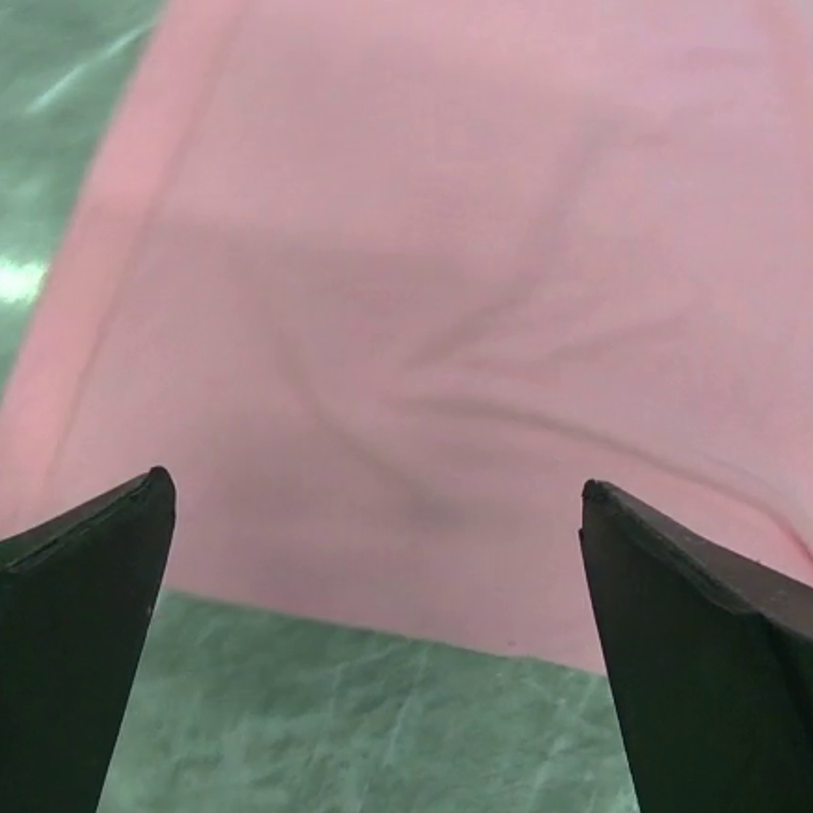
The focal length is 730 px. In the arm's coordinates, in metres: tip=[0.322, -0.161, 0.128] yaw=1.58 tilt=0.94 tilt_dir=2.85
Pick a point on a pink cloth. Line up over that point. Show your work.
Pink cloth: pixel (445, 239)
Where the gripper would land: (265, 455)
Offset right in the image ~ 0.067 m
Offset up in the image ~ 0.082 m
Image right, in the arm's axes = (cos(yaw), sin(yaw)) = (cos(1.58), sin(1.58)) = (-0.009, 1.000)
Image up, in the arm's axes = (-sin(yaw), cos(yaw)) = (-1.000, -0.009)
Move = offset right * image right + offset up * image up = 0.067 * (-0.009, 1.000) + 0.082 * (-1.000, -0.009) = (-0.083, 0.066) m
Target = tip + move = (0.322, -0.161) + (-0.083, 0.066) = (0.239, -0.095) m
Distance to move = sqrt((-0.083)**2 + 0.066**2) = 0.106 m
Lined up to begin with (within 0.02 m)? 0.106 >= 0.02, so no
